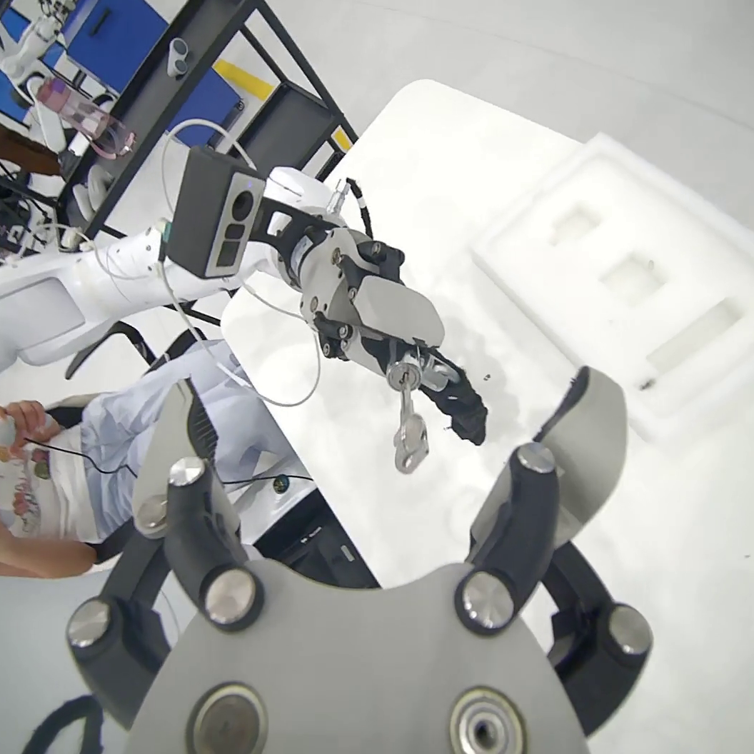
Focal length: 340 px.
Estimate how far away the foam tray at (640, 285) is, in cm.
35.0
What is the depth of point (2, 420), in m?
0.650
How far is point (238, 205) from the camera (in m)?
0.194
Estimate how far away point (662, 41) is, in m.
0.954
